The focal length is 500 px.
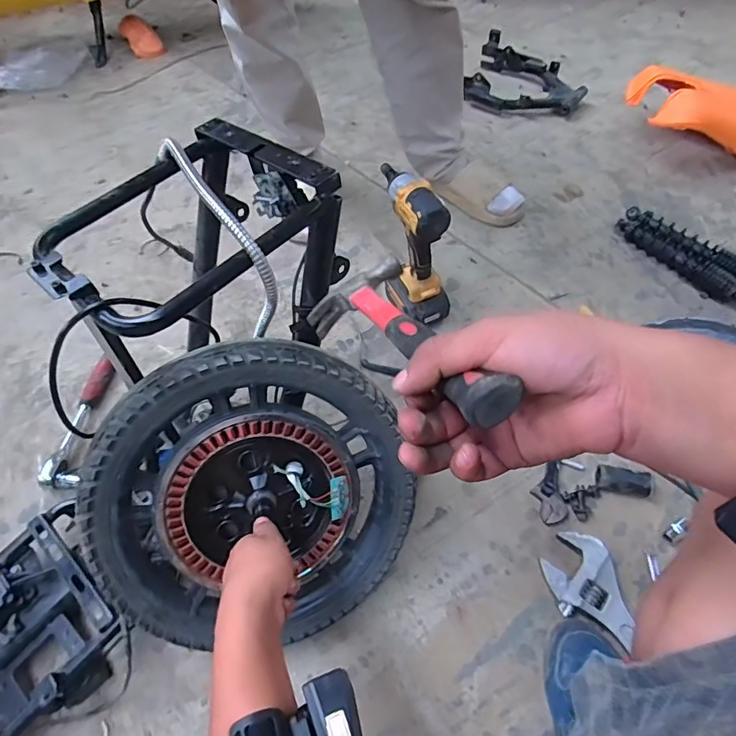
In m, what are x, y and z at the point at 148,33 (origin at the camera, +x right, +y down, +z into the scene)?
(-0.710, -1.082, 1.606)

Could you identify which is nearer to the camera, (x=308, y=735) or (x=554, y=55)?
(x=308, y=735)

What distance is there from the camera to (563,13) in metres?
1.522

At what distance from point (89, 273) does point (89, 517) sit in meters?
0.665

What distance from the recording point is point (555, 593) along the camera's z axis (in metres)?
0.643

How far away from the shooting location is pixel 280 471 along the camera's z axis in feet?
1.934

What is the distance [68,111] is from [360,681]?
161.7cm

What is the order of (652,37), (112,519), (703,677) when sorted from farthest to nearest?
(652,37)
(112,519)
(703,677)

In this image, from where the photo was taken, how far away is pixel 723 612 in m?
0.279

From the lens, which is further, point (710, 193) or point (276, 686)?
point (710, 193)

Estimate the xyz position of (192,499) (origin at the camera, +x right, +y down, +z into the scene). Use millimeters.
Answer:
(-200, 150, 564)

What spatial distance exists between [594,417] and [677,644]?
0.168 metres

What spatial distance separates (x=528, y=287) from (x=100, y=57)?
1.527m

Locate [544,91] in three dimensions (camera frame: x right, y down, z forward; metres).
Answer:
(0.461, -0.720, 1.293)

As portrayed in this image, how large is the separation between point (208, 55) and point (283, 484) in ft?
5.052

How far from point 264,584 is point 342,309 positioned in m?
0.249

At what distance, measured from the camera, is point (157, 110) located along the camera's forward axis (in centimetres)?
139.3

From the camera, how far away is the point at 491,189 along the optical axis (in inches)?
40.49

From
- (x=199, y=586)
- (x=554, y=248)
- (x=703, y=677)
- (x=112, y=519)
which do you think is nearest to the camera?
(x=703, y=677)

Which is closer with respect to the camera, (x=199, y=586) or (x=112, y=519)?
(x=112, y=519)

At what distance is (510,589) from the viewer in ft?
2.180

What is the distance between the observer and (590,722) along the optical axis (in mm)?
334

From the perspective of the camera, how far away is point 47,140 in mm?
1337
